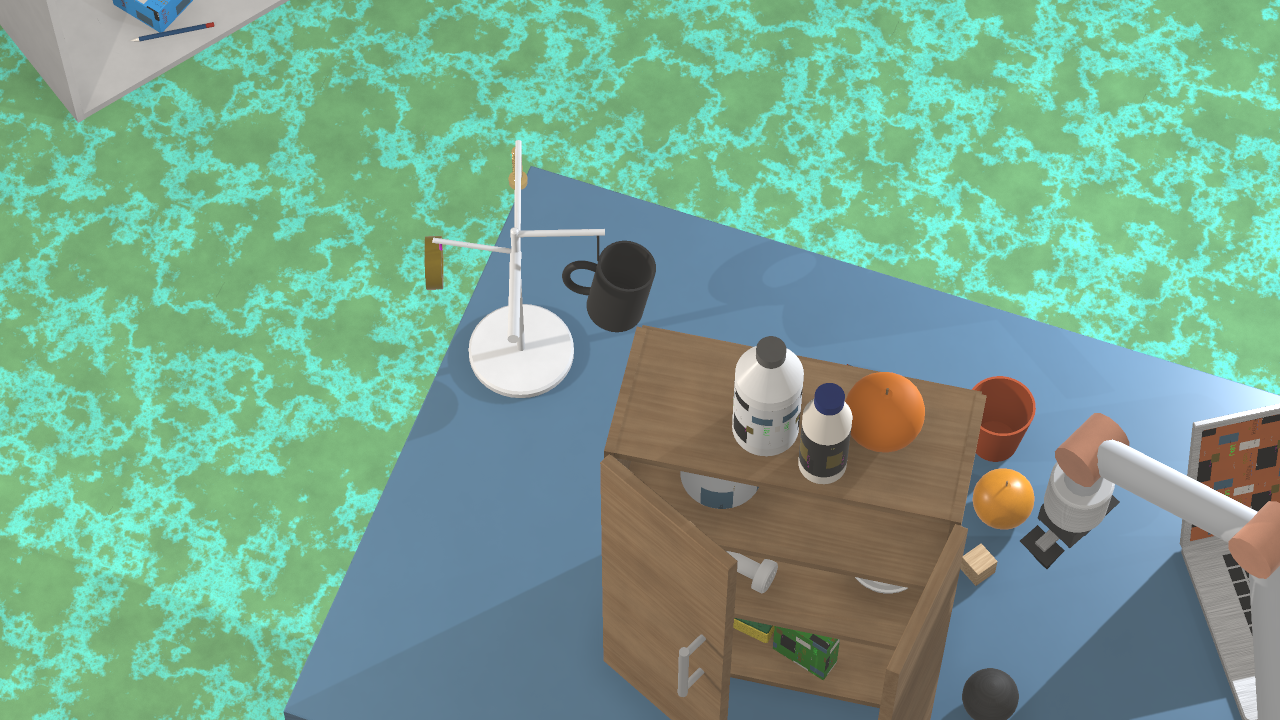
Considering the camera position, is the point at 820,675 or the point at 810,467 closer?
the point at 810,467

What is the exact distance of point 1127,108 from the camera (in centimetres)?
495.4

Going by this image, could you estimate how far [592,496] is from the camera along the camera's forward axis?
386.8cm

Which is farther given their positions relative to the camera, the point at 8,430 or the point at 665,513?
the point at 8,430

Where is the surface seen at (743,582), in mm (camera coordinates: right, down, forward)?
(115, 247, 3624)

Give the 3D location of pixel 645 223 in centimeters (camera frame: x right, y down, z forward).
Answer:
(0.7, -17.0, 406.0)

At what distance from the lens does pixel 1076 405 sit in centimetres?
393.2

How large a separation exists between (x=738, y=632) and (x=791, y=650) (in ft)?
0.242

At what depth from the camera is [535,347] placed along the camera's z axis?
395.4 centimetres

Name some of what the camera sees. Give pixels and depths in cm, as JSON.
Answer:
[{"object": "block", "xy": [978, 564], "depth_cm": 379.2}]

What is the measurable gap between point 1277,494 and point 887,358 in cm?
49.9

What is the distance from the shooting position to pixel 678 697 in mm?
3652

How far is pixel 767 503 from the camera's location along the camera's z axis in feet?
11.462

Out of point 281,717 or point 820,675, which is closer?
point 820,675

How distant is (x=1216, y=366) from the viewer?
186.18 inches

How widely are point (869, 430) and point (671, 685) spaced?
19.55 inches

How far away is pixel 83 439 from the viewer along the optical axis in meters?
4.663

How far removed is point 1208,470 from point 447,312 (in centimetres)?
141.1
